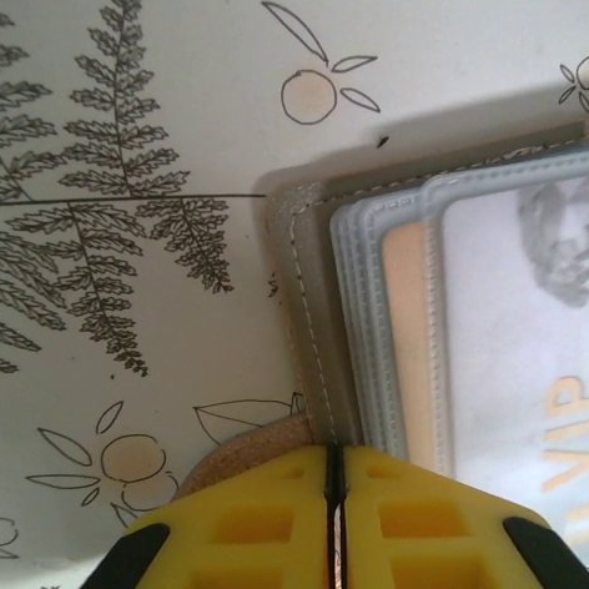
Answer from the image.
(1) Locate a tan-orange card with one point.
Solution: (403, 327)
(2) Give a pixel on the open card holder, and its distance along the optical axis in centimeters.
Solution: (301, 290), 8.0 cm
